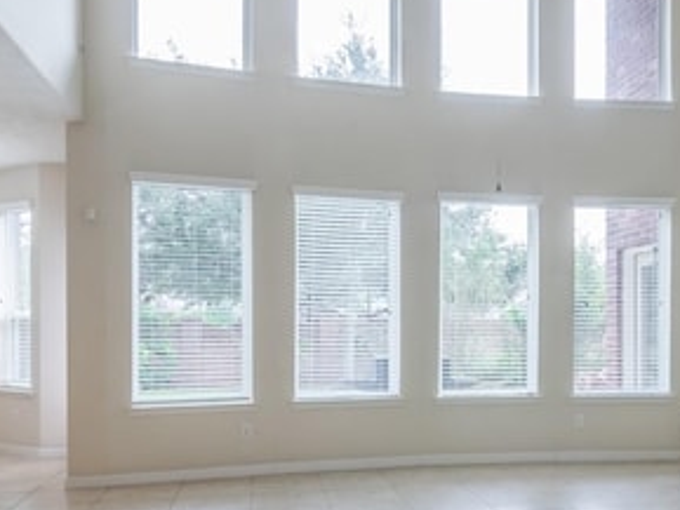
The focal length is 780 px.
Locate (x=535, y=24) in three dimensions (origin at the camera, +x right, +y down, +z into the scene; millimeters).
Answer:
(1894, -2184, 7529)

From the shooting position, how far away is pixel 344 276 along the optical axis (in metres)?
7.10

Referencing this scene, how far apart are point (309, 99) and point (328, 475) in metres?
3.29

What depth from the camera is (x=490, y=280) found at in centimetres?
727

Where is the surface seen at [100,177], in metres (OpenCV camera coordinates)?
(-1.86, -0.58, 6.77)

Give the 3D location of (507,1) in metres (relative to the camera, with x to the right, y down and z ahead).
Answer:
(1.63, -2.40, 7.58)

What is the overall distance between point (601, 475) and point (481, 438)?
119 cm

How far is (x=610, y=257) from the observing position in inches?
291

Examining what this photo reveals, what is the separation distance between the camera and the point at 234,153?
7.00m

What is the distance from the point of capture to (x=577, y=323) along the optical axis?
7.22 m

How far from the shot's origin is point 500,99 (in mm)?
7368

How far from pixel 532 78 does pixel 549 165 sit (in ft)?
2.79

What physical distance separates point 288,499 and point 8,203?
4.71 m

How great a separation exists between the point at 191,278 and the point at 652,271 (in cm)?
432

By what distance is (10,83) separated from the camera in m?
5.78

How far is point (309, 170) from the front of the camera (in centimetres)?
709

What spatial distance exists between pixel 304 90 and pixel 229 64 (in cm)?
65

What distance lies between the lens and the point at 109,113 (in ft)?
22.3
